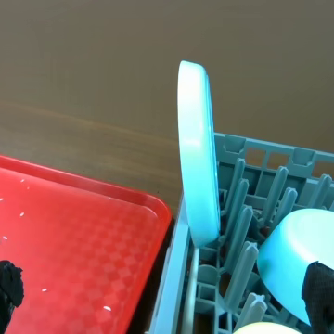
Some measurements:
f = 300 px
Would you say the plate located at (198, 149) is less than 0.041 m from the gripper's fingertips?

No.

